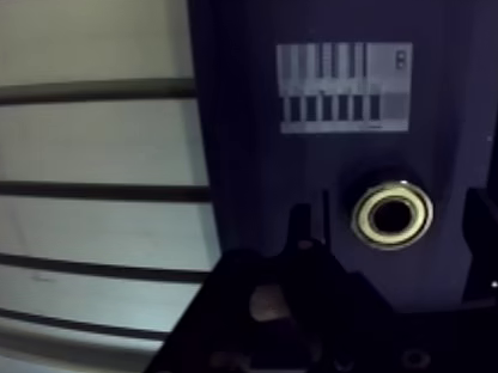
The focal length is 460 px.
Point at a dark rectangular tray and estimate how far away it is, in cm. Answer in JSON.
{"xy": [246, 110], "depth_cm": 17.4}
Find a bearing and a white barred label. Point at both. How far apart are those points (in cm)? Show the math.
Bearing: at (392, 214), depth ≈ 19.1 cm
White barred label: at (344, 87), depth ≈ 17.1 cm
Gap across the image ≈ 5.4 cm
Depth gap = 19.1 - 17.1 = 2.0 cm
Distance = sqrt(gap across the image^2 + depth gap^2) = sqrt(5.4^2 + 2.0^2) = 5.8 cm
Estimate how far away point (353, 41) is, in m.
0.163
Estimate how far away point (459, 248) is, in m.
0.208
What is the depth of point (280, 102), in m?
0.173
